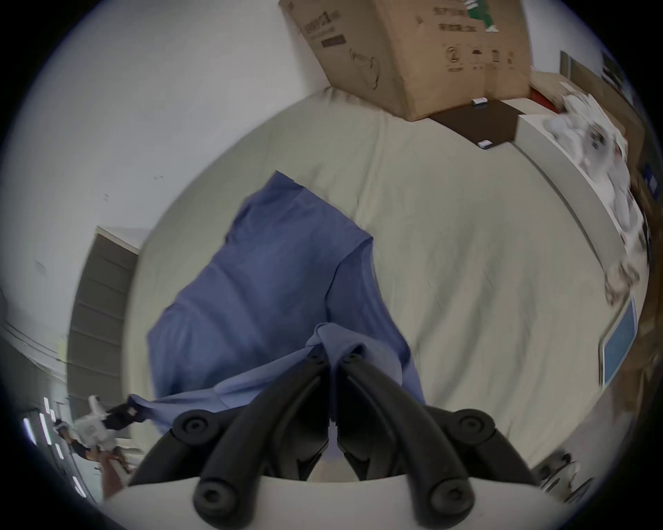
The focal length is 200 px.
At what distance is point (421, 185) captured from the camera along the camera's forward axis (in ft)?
0.856

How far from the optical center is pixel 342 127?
1.344 feet

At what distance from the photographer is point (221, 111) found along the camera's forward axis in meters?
0.582

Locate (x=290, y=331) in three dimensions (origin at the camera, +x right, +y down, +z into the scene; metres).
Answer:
(-0.050, 0.082, 0.233)

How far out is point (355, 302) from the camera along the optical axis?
0.739ft

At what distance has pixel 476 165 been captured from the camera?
9.30 inches

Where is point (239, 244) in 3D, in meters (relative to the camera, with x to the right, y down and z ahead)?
(-0.167, -0.038, 0.331)

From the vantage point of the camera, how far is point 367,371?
7.5cm

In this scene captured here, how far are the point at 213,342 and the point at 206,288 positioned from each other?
4.37 inches

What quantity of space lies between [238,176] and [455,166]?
1.830ft

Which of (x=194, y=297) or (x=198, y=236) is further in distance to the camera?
(x=198, y=236)

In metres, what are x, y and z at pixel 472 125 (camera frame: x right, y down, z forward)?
(0.295, -0.293, 0.270)

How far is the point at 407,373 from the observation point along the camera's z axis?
0.173 meters

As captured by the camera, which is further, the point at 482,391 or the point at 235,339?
the point at 235,339

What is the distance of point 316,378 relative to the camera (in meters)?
0.074

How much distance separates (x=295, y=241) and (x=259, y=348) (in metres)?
0.163

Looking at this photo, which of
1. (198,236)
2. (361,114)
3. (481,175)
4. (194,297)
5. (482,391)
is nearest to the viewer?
(482,391)

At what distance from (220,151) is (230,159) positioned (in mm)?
213

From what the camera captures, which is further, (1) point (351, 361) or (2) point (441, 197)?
(2) point (441, 197)

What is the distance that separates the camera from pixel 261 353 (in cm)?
23.5

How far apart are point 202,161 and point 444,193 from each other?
3.293ft

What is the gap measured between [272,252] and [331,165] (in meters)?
0.208

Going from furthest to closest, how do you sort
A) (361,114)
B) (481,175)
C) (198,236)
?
(198,236), (361,114), (481,175)
